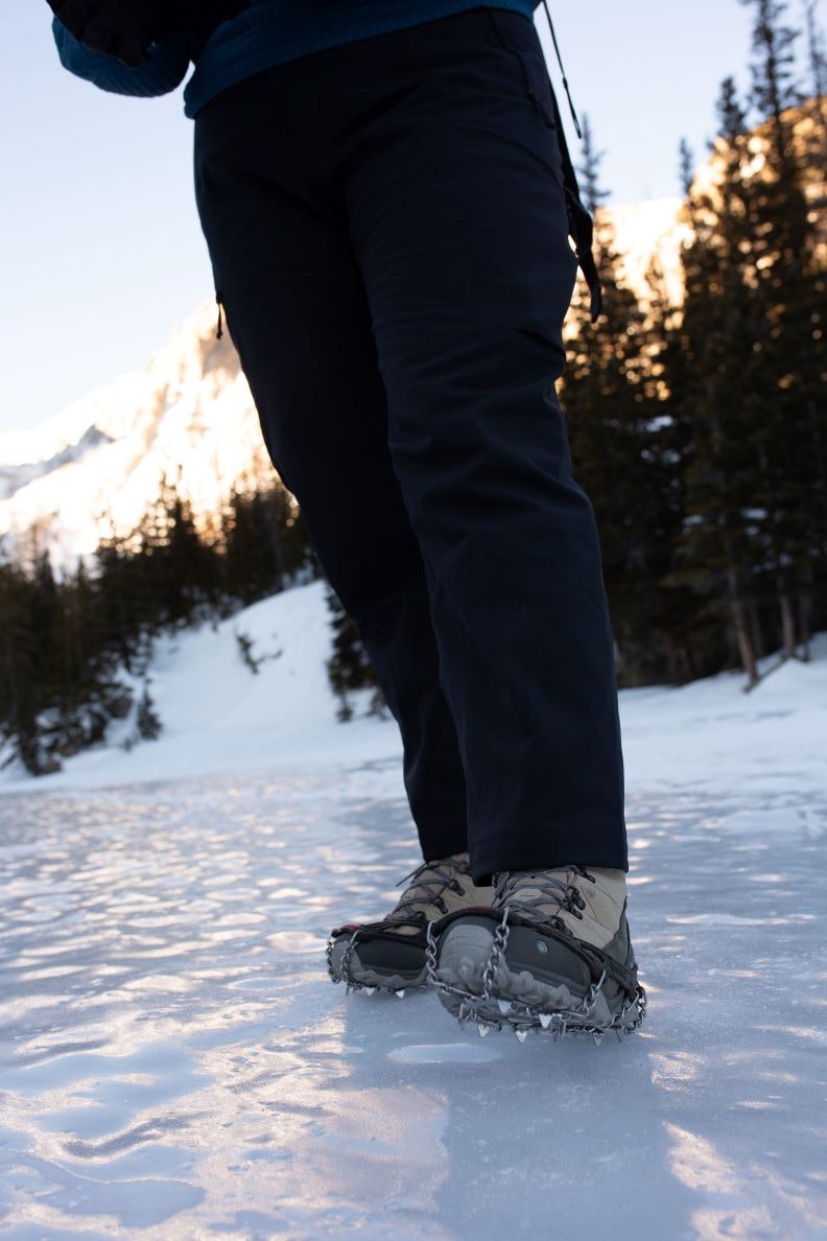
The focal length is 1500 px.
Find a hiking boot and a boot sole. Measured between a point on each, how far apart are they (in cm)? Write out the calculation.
Hiking boot: pixel (544, 956), depth ~ 142.5 cm
Boot sole: pixel (521, 991), depth ~ 141.7 cm
Difference across the image ~ 3.9 cm
Depth difference = 142.5 - 141.7 = 0.8 cm
Straight-line distance = sqrt(difference across the image**2 + depth difference**2) = sqrt(3.9**2 + 0.8**2) = 4.0 cm
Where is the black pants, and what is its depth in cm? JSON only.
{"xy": [431, 413], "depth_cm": 168.4}
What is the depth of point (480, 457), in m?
1.662
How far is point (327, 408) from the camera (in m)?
1.934
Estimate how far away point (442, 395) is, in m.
1.678
